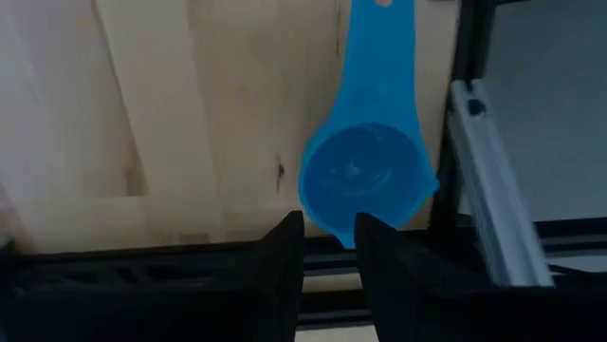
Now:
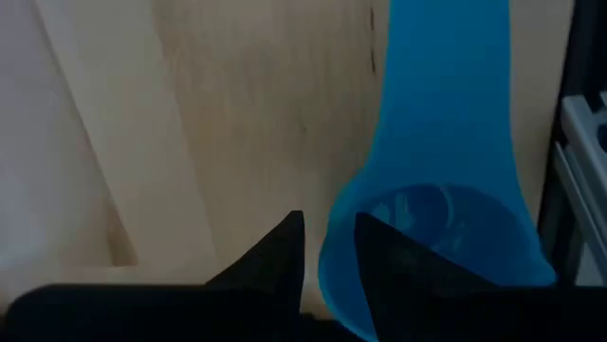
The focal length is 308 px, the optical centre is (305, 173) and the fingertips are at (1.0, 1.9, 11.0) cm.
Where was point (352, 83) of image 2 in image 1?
[322, 60]
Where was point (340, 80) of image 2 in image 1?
[315, 57]
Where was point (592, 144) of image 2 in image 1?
[464, 111]
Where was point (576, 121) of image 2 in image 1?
[457, 96]
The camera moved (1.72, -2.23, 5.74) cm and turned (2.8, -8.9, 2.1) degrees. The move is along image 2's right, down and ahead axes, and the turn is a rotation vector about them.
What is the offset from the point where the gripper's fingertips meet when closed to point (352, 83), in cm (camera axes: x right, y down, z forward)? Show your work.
Match in image 1: (322, 60)
Lens distortion: small
Corrected for the turn = (322, 60) rotated by (-2.8, 8.9, -2.1) degrees = (366, 73)
Disparity in x = 366 - 352 = 14 px
Pixels from centre = 366 - 305 = 61 px
Depth = (focal length · move right - pixels from centre · move ahead) / disparity = (308 · 1.72 - 61 · 5.74) / 14 = (529.76 - 350.14) / 14 = 179.62 / 14 = 12.8 cm
Right of the camera = (x - centre x) · depth / focal length = (352 - 305) · 12.8 / 308 = 2.0 cm
Down from the camera = (y - centre y) · depth / focal length = (83 - 173) · 12.8 / 308 = -3.7 cm
Offset = (right, down, depth) - fingertips = (2.0, -3.7, 12.8) - (1.0, 1.9, 11.0) = (1.0, -5.6, 1.8) cm
Between the fingers? no
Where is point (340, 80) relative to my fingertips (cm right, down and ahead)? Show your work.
Match in image 1: (315, 57)
Lens distortion: small
Corrected for the turn = (315, 57) rotated by (-2.8, 8.9, -2.1) degrees = (359, 71)
Disparity in x = 359 - 340 = 19 px
Pixels from centre = 359 - 305 = 54 px
Depth = (focal length · move right - pixels from centre · move ahead) / disparity = (308 · 1.72 - 54 · 5.74) / 19 = (529.76 - 309.96) / 19 = 219.8 / 19 = 11.6 cm
Right of the camera = (x - centre x) · depth / focal length = (340 - 305) · 11.6 / 308 = 1.3 cm
Down from the camera = (y - centre y) · depth / focal length = (80 - 173) · 11.6 / 308 = -3.5 cm
Offset = (right, down, depth) - fingertips = (1.3, -3.5, 11.6) - (1.0, 1.9, 11.0) = (0.3, -5.4, 0.6) cm
Between the fingers? no
